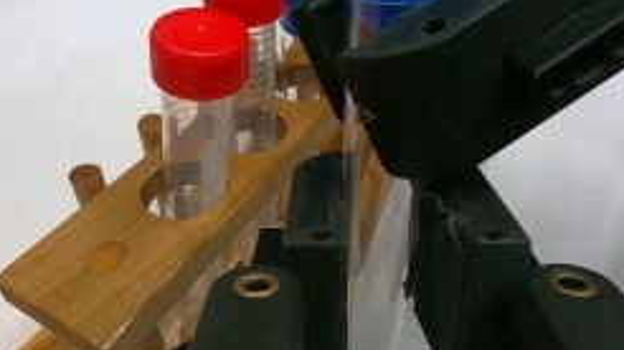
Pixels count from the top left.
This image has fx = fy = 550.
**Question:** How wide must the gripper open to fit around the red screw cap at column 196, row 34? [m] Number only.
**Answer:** 0.019

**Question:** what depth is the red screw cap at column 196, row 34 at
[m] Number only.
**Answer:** 0.114

